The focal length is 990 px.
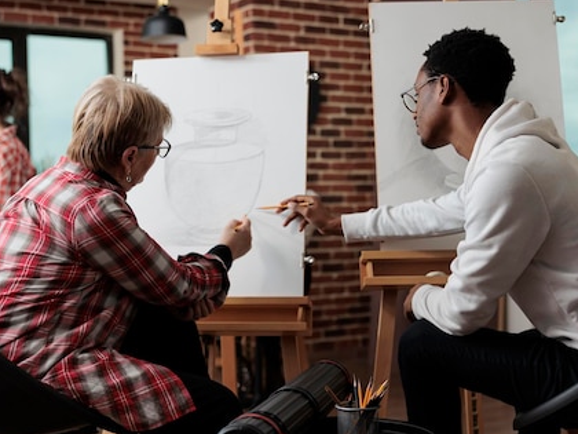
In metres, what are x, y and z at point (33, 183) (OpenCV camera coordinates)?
(-0.54, -0.07, 2.10)

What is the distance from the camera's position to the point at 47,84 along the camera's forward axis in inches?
277

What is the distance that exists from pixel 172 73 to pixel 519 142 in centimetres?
137

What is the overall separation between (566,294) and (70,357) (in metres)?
1.00

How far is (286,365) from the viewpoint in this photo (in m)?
2.68

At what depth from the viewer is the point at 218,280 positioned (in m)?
2.24

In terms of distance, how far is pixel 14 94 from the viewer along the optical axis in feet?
12.9

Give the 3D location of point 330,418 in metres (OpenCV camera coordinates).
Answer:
(0.09, 0.42, 2.07)

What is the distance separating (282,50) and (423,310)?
4030 mm

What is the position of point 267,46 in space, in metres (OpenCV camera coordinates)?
(-0.13, -1.02, 5.98)

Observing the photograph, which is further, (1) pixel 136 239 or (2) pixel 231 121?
(2) pixel 231 121

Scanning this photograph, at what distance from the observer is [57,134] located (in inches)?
279

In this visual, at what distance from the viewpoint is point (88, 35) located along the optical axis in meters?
7.14

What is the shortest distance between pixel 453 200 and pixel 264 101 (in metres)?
0.70

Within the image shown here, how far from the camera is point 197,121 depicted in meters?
3.03

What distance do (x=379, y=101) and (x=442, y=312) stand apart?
101 cm

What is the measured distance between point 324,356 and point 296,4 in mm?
2167

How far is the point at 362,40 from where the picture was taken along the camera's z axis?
20.6ft

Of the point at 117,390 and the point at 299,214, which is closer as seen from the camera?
the point at 117,390

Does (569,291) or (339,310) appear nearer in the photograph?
(569,291)

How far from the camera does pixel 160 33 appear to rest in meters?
5.49

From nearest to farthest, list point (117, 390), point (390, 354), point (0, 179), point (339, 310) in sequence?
point (117, 390) < point (390, 354) < point (0, 179) < point (339, 310)

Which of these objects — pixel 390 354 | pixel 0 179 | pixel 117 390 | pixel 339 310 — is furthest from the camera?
pixel 339 310
